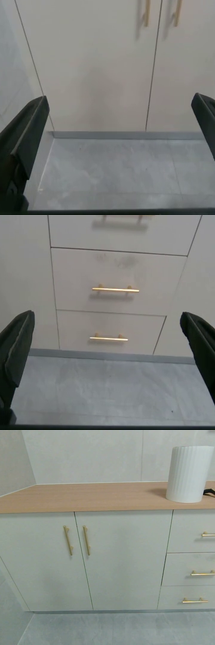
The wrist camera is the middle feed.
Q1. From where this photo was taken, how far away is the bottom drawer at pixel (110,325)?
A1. Its depth is about 76.3 cm.

